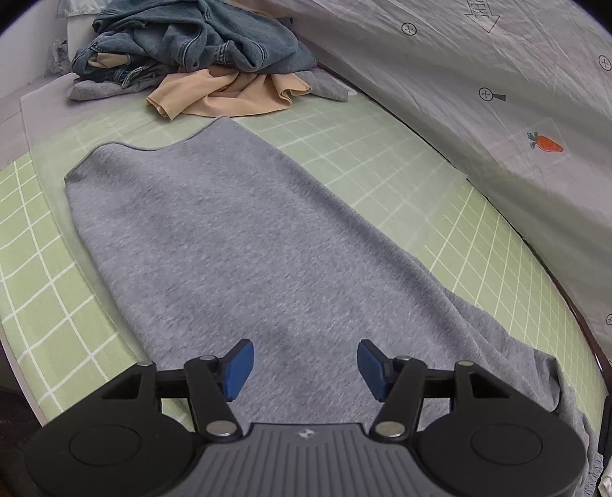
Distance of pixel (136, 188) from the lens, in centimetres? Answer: 21.3 centimetres.
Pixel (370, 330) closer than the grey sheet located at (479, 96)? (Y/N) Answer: Y.
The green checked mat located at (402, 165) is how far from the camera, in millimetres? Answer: 400 millimetres.
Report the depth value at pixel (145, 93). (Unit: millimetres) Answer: 307 millimetres.
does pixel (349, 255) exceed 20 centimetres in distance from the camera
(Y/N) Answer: Y.
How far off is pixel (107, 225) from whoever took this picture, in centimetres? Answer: 19.8 centimetres.
